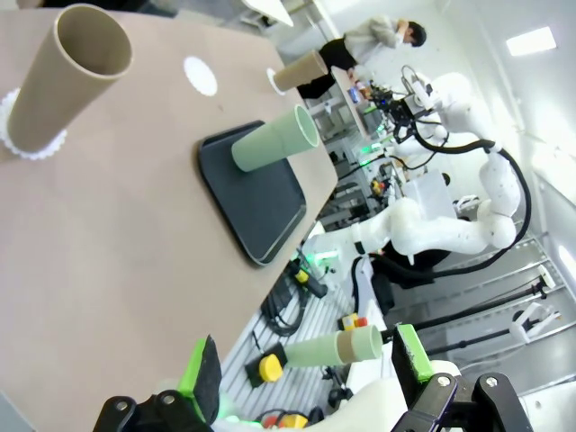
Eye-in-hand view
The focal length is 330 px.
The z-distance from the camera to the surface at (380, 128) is 2.53m.
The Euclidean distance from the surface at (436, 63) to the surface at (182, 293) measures 5.24m.
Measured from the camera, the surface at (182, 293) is 0.43m away.
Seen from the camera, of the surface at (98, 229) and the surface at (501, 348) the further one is the surface at (501, 348).
